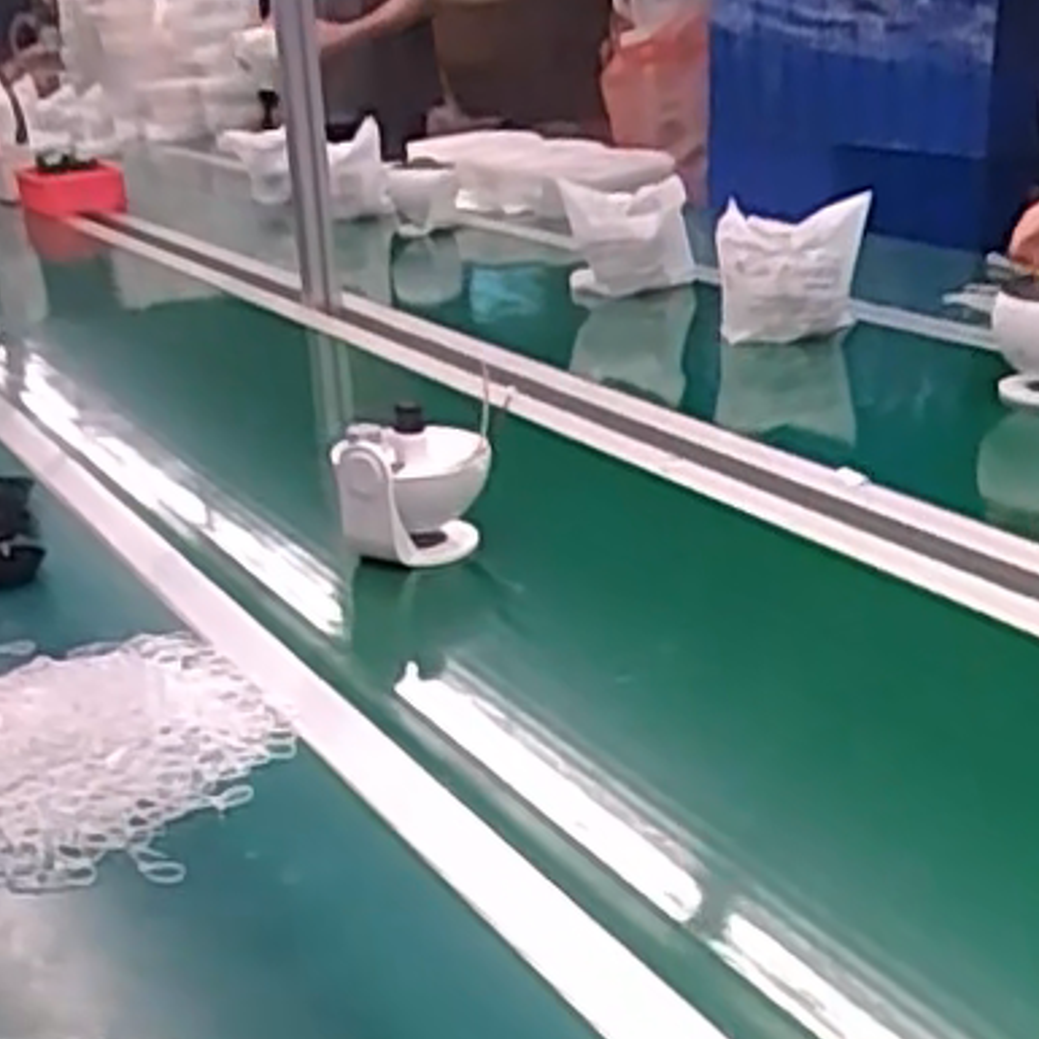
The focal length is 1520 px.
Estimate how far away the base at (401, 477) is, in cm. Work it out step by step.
Edge pixels: (411, 405), (411, 569)
Real span ≈ 12.5 cm
Span in pixels = 569 - 405 = 164 px
Depth = focal length · real span / span in pixels = 1520 · 12.5 / 164 = 115.9 cm
